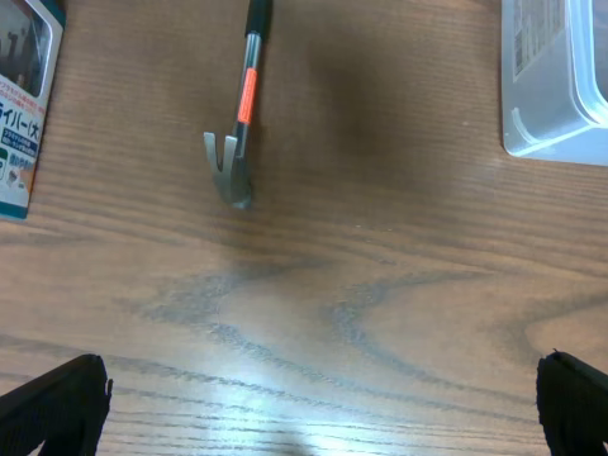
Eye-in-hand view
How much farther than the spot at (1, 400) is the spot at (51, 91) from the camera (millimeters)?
195
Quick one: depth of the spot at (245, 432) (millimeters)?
245
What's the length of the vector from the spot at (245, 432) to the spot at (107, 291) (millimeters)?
117
